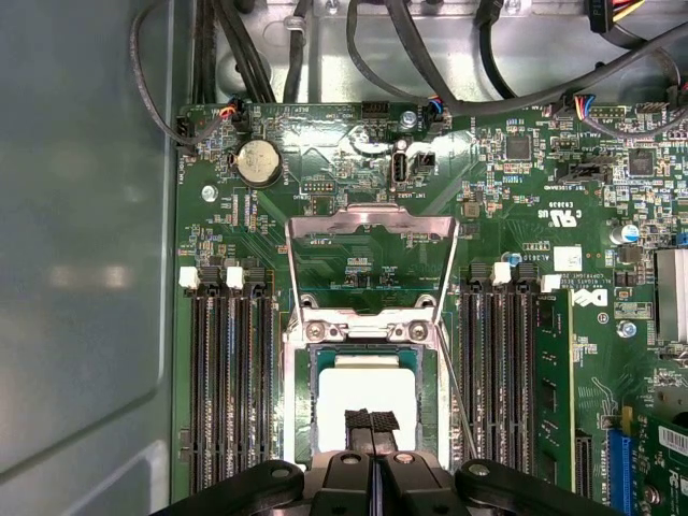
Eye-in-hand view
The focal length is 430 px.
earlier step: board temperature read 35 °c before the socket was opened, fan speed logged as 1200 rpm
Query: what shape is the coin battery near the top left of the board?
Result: round
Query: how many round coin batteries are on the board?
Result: one
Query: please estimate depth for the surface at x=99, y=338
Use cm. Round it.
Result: ~15 centimeters
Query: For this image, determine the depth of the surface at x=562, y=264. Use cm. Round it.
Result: ~20 centimeters
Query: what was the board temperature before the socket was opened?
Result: 35 °c
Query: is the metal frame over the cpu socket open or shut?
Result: open
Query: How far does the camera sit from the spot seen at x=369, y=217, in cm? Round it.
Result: ~15 centimeters
